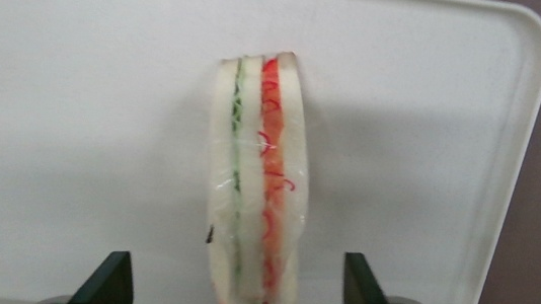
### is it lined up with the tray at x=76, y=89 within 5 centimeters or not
No

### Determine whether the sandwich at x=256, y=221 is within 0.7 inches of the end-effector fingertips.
No

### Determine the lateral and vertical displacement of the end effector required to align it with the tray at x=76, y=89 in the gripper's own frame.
Move the gripper 109 millimeters left and 66 millimeters up.

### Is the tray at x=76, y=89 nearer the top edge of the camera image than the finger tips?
Yes.

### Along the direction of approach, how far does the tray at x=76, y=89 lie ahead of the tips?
Still 95 millimeters.

